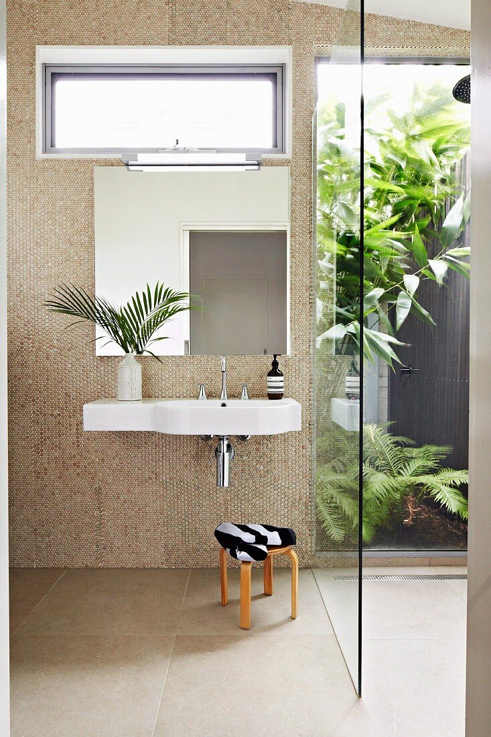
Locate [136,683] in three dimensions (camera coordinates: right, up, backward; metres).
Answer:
(-0.36, -1.05, -1.89)

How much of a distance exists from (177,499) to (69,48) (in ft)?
7.84

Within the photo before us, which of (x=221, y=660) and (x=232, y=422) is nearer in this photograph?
(x=221, y=660)

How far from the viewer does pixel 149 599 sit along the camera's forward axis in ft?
8.39

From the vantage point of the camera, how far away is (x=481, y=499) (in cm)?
95

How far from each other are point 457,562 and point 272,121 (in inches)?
102

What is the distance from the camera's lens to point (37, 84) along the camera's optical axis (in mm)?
2904

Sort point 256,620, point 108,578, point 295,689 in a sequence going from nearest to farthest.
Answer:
point 295,689 < point 256,620 < point 108,578

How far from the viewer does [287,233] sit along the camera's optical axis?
9.60 feet

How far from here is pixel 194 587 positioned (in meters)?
2.70

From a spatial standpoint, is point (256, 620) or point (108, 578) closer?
point (256, 620)

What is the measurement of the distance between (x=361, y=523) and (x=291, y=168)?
190 centimetres

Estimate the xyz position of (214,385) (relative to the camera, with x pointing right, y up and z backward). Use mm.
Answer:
(-162, -90, -2967)

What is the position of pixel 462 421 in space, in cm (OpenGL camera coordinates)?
(116, -28, -303)

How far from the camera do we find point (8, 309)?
2969mm

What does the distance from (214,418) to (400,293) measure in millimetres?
1297

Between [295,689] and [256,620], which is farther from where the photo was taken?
[256,620]

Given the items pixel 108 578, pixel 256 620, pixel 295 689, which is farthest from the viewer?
pixel 108 578

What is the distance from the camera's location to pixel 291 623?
7.59 ft

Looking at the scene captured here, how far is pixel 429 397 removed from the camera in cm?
302

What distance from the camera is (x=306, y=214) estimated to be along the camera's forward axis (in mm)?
2932

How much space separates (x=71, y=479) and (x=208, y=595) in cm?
94

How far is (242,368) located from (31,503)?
1311 millimetres
